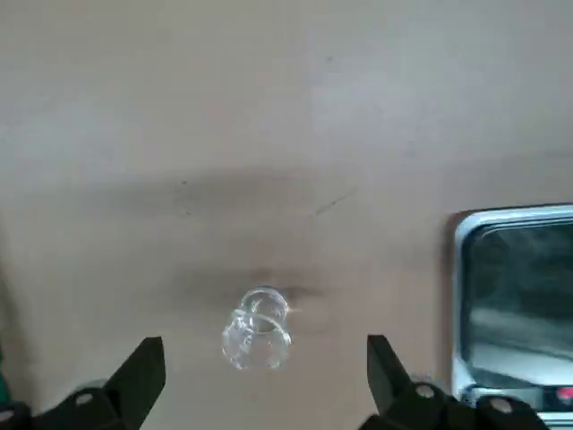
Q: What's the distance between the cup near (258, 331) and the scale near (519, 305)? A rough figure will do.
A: 22 cm
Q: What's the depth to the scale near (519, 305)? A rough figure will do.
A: 27 cm
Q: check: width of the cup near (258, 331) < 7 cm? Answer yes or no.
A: Yes
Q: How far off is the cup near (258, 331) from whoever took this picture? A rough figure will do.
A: 32 cm
